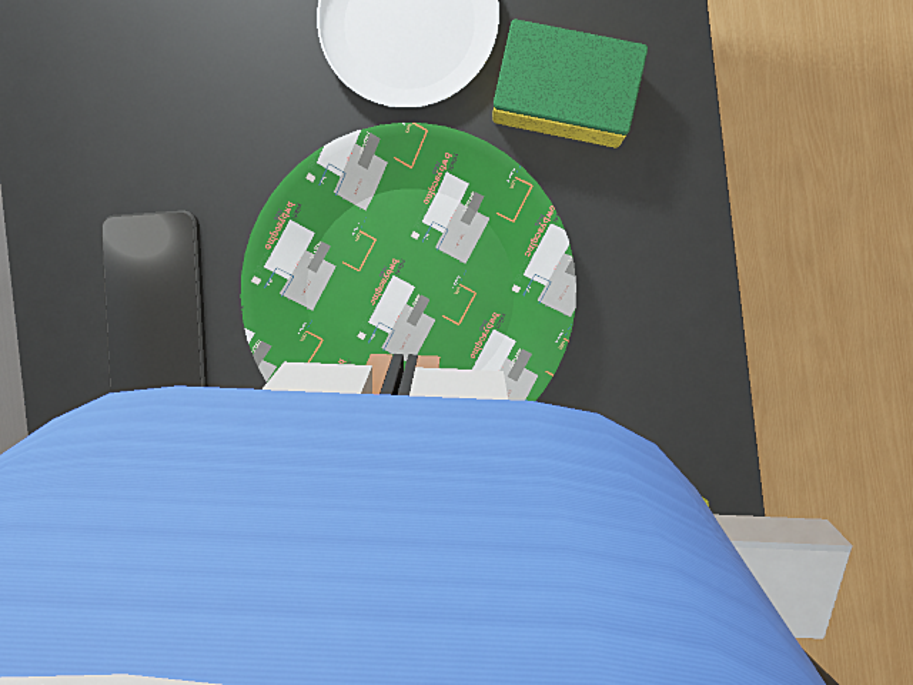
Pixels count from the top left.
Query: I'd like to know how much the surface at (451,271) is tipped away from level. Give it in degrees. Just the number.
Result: 0
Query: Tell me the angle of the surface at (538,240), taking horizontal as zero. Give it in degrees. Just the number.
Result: 23
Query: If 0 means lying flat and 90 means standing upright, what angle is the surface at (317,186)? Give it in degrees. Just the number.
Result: 23
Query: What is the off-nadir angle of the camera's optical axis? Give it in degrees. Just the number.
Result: 3
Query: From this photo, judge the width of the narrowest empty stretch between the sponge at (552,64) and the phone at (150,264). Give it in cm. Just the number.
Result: 23.4
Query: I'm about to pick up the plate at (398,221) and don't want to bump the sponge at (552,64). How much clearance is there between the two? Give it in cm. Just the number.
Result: 2.1
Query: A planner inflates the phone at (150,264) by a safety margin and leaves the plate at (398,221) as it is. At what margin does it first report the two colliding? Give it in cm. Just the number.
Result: 4.1
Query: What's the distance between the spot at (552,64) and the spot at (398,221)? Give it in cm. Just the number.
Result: 15.1
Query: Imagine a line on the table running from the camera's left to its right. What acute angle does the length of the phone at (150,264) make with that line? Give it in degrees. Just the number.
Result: 87
